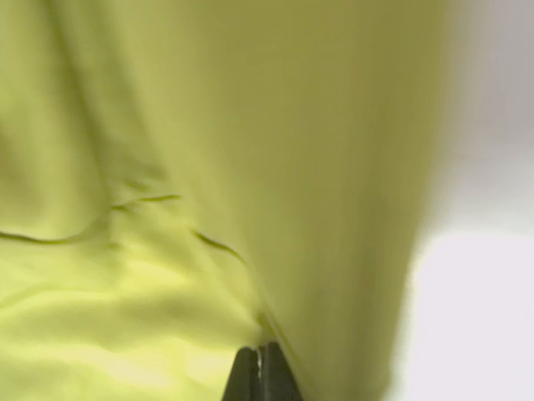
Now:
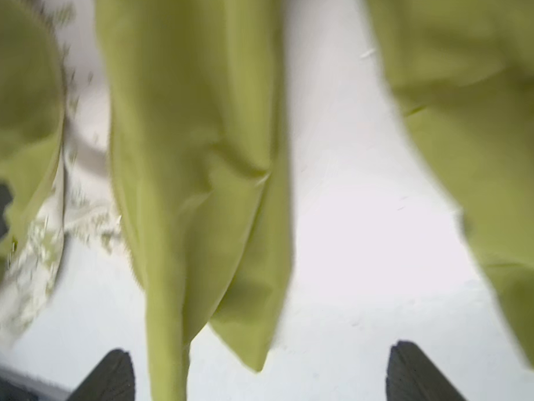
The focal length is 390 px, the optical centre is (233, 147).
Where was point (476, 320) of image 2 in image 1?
out of view
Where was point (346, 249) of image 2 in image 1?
out of view
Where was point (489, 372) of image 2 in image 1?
out of view
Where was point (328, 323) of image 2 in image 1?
out of view
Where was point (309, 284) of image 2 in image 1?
out of view
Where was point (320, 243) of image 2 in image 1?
out of view
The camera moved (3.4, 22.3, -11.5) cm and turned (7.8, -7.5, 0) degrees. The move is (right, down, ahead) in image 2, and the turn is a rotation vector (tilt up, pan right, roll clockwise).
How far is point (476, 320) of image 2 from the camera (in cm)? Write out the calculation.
Same point in image 1: out of view, so can't triangulate
Depth ≈ 20.3 cm
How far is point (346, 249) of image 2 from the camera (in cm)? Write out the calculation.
Same point in image 1: out of view, so can't triangulate
Depth ≈ 23.1 cm
